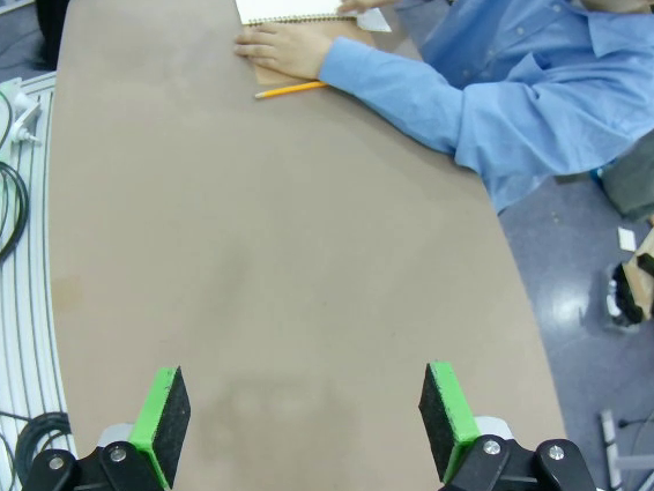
How much extra distance from the camera does the spot at pixel (594,406) have compared with the spot at pixel (316,267) (mm)? Roughly is fine. Reply in plain English.
Answer:
My estimate is 956 millimeters.
Kindly provide the distance between the spot at pixel (316,267) and the paper located at (376,20). (in mm) Roughly is fine. Reply in plain English.
Answer:
Approximately 476 millimeters.
I want to know how far the paper located at (376,20) is from the camera. (in mm) Roughly is fine. Reply in plain English.
Answer:
Maybe 674 millimeters.
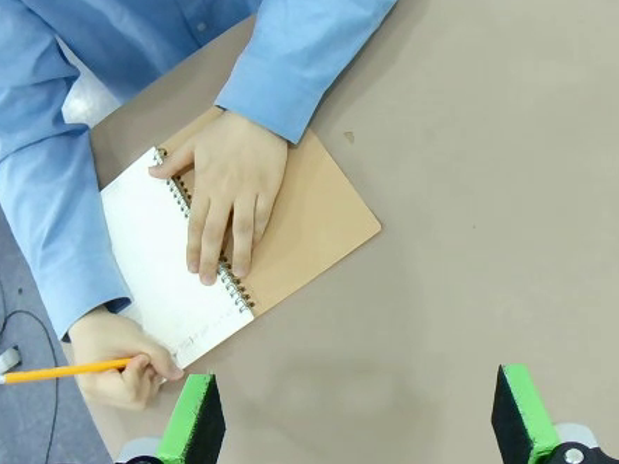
Kindly provide the distance between the brown cover located at (311,226) and the spot at pixel (6,17). (in mm) Roughly is fine. Reply in plain English.
Answer:
Approximately 382 millimeters.
I want to know how far the brown cover located at (311,226) is from the camera. (in mm) Roughly is fine. Reply in plain English.
Answer:
Maybe 456 millimeters.
